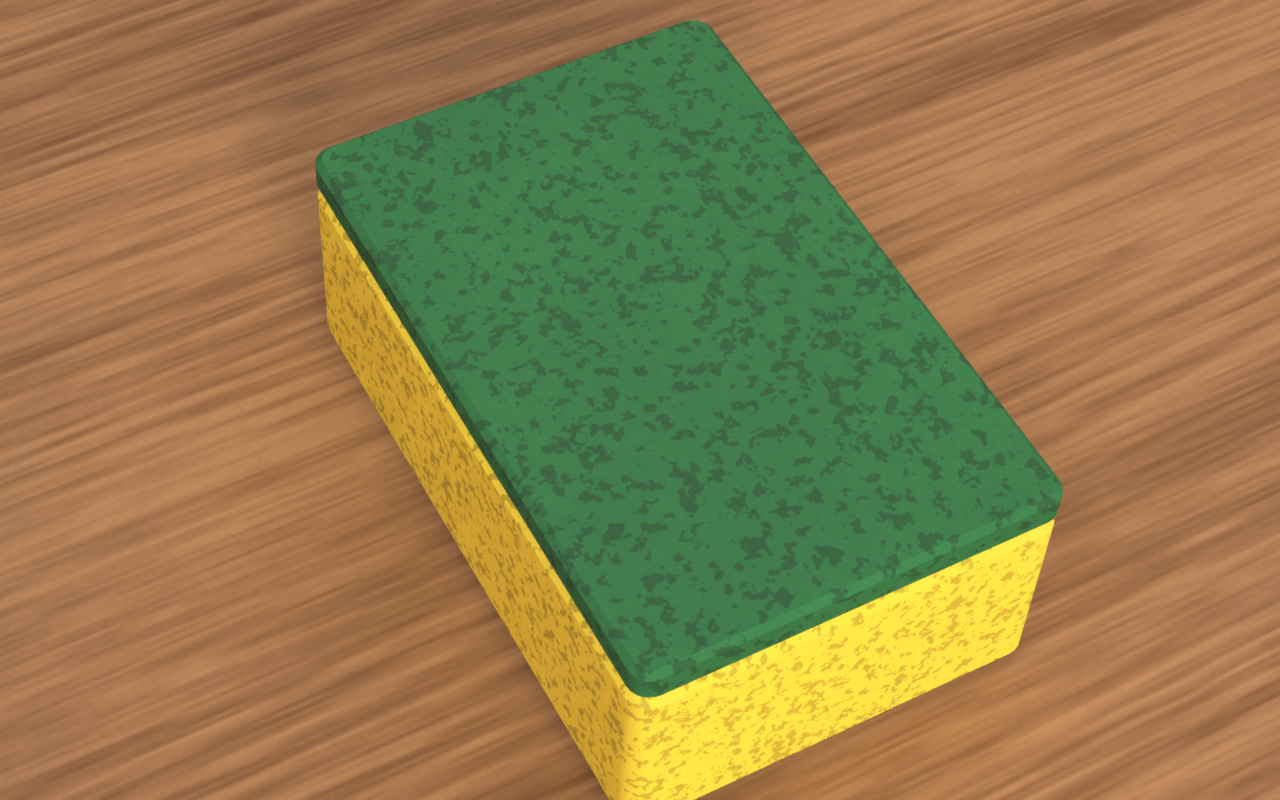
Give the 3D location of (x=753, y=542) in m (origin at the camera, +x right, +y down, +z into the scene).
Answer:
(0.015, 0.019, 0.347)

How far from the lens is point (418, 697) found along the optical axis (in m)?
0.377

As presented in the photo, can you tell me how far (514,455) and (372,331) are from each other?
0.046 meters

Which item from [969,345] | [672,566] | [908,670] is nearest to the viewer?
[672,566]

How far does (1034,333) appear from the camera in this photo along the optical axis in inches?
16.64

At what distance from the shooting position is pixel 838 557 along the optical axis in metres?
0.346

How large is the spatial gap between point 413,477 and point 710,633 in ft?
0.256

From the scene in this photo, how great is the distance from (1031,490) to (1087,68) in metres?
0.129

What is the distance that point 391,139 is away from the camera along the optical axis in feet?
1.271

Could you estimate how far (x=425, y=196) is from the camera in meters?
0.381

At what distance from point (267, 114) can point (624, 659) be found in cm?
14.9

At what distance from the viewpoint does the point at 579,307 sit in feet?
1.213

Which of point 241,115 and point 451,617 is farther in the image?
point 241,115

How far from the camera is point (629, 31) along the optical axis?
460mm

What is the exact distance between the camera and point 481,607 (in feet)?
1.268

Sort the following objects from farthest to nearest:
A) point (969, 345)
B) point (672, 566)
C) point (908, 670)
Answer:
point (969, 345)
point (908, 670)
point (672, 566)

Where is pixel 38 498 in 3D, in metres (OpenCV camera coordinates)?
(-0.090, 0.015, 0.395)

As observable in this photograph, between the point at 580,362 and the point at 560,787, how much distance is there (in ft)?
0.196

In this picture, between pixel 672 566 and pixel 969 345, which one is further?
pixel 969 345

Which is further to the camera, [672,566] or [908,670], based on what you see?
[908,670]

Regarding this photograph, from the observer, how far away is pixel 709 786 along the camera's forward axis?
36.6 centimetres

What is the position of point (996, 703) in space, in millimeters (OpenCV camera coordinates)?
(51, 44, 380)
